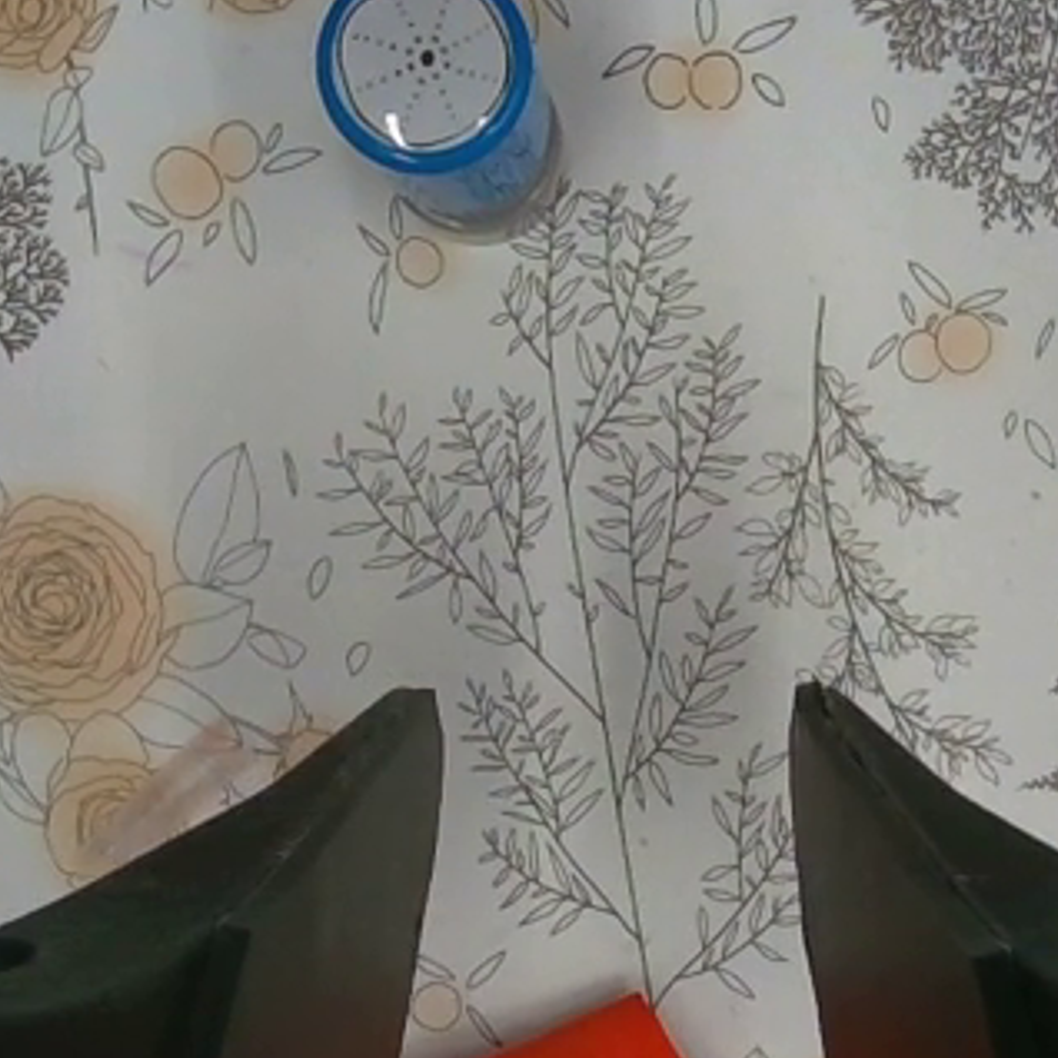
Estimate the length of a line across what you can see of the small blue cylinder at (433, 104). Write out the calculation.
Physical size: about 2.6 cm
Edge pixels: (374, 163), (520, 18)
Size in pixels = sqrt((520 - 374)^2 + (163 - 18)^2) = 206 px
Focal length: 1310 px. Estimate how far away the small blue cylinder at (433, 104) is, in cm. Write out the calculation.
Distance from the camera = focal length * physical size / size in pixels = 1310 * 2.6 / 206 = 16.5 cm
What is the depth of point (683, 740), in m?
0.231
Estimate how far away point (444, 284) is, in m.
0.224
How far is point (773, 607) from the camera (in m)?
0.228
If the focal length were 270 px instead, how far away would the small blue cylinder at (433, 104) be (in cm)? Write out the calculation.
Distance from the camera = focal length * physical size / size in pixels = 270 * 2.6 / 206 = 3.4 cm
